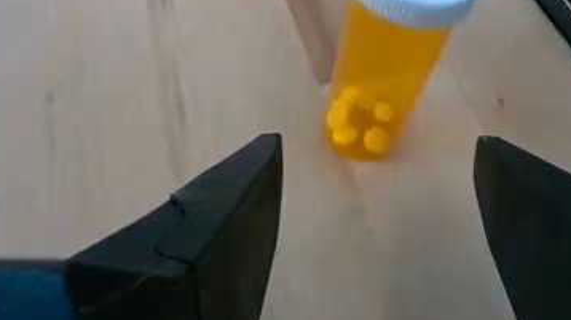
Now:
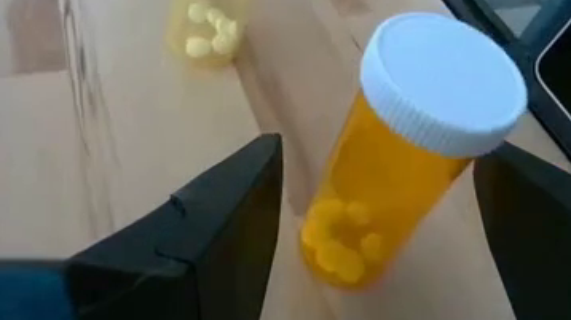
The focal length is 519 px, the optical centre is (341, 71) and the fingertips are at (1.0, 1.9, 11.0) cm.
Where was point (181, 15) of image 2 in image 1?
out of view
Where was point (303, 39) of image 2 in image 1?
out of view
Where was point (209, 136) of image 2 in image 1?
[254, 27]
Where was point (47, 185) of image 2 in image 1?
[130, 56]
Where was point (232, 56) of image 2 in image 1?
out of view
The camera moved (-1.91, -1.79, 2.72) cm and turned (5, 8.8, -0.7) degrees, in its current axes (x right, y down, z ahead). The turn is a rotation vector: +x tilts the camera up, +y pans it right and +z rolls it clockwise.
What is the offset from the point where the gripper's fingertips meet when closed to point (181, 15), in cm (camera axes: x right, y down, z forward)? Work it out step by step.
In image 1: out of view, so can't triangulate
Estimated depth: about 14.6 cm
Right of the camera = (x - centre x) * depth / focal length = (181 - 341) * 14.6 / 519 = -4.5 cm
Down from the camera = (y - centre y) * depth / focal length = (15 - 71) * 14.6 / 519 = -1.6 cm
From the fingertips = (right, down, depth) - fingertips = (-4.5, -1.6, 14.6) - (1.0, 1.9, 11.0) = (-5.5, -3.5, 3.6) cm
Between the fingers? no
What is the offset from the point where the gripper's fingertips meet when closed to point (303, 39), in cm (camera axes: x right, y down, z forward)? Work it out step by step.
In image 1: out of view, so can't triangulate
Estimated depth: about 17.2 cm
Right of the camera = (x - centre x) * depth / focal length = (303 - 341) * 17.2 / 519 = -1.3 cm
Down from the camera = (y - centre y) * depth / focal length = (39 - 71) * 17.2 / 519 = -1.1 cm
From the fingertips = (right, down, depth) - fingertips = (-1.3, -1.1, 17.2) - (1.0, 1.9, 11.0) = (-2.3, -3.0, 6.2) cm
Between the fingers? no
